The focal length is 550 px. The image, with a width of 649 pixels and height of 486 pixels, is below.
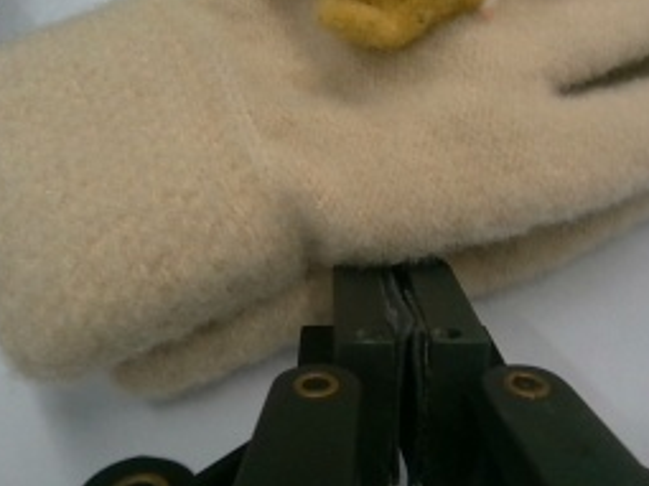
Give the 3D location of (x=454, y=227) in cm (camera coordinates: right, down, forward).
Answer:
(2.0, -0.2, 8.6)

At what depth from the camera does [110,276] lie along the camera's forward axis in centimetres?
9.1

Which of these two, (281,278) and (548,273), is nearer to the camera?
(281,278)

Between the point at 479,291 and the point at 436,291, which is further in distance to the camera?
the point at 479,291

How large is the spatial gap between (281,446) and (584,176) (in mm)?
73

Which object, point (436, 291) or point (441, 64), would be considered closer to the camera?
point (436, 291)

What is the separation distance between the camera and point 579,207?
0.322 ft

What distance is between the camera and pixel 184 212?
94 mm

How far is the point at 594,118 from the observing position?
0.102 m

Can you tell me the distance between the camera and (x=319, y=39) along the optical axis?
11.4 cm

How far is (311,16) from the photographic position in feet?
0.381

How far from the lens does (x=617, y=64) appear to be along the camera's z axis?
0.364ft

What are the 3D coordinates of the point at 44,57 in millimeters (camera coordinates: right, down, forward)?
(-57, -38, 115)

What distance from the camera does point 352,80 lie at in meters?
0.110

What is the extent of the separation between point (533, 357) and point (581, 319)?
1.3 centimetres

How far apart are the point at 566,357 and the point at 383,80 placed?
0.213ft

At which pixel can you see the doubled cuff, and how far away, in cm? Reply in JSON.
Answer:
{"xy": [120, 215], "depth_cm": 9.4}

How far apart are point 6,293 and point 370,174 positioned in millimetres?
64
